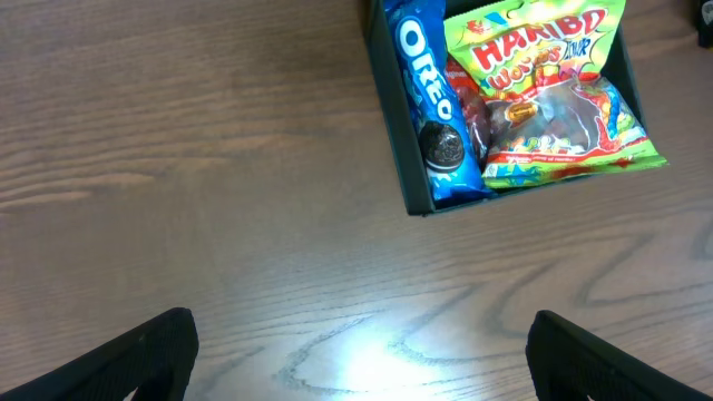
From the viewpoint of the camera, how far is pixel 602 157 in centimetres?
28.5

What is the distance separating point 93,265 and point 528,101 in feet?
1.35

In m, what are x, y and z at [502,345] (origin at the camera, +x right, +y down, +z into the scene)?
(0.143, 0.145, 0.360)

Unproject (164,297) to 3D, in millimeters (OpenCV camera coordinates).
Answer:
(-184, 91, 338)

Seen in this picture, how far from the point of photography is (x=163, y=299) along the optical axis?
33.8 centimetres

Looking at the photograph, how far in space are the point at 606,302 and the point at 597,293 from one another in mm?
13

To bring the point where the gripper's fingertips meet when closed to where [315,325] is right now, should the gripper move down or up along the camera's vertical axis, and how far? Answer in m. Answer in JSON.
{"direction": "down", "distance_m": 0.086}

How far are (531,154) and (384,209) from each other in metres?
0.14

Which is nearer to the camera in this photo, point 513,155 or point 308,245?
point 513,155

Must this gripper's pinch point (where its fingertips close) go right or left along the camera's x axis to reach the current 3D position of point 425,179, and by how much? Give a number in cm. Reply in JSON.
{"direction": "right", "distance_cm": 5.2}

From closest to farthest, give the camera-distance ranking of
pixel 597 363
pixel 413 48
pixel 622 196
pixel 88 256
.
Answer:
pixel 597 363
pixel 413 48
pixel 88 256
pixel 622 196

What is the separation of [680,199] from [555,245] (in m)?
0.15

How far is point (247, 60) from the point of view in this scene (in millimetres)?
353

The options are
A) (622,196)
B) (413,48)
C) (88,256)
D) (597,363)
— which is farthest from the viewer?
(622,196)

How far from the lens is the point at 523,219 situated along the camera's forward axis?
36.6 centimetres

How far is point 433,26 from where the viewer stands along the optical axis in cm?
28.0

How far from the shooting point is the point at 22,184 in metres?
0.33

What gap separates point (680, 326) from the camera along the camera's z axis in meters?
0.37

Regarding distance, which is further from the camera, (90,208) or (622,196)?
(622,196)

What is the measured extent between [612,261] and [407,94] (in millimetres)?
279

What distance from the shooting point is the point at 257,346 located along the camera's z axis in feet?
1.13

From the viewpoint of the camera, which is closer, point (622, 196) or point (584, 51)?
point (584, 51)

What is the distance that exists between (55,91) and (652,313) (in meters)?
0.63

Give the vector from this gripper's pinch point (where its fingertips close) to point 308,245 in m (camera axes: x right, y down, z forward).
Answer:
(-0.049, 0.009, 0.255)

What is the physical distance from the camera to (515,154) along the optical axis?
29.1cm

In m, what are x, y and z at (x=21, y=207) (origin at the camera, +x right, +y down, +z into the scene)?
(-0.314, 0.006, 0.332)

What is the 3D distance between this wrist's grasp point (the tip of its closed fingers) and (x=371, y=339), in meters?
0.28
